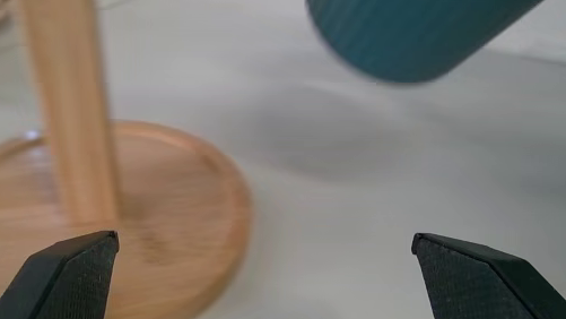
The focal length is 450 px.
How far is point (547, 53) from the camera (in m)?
0.371
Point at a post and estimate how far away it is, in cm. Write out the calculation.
Position in the image: (69, 109)
Edges: (36, 83), (104, 72)
Size in the image = √((104 - 36)² + (83 - 72)²) = 69 px
Real size ≈ 2.1 cm
Distance from the camera = focal length · real size / size in the image = 450 · 2.1 / 69 = 13.7 cm
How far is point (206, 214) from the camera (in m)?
0.191
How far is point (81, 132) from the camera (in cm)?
15.3
